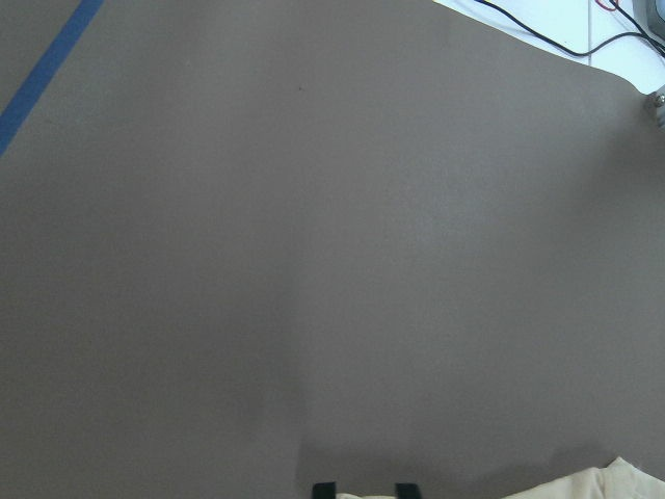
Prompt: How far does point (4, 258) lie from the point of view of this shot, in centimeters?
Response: 20.1cm.

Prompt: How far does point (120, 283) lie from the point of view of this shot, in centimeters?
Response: 21.1cm.

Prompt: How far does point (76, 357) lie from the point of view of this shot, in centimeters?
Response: 19.6cm.

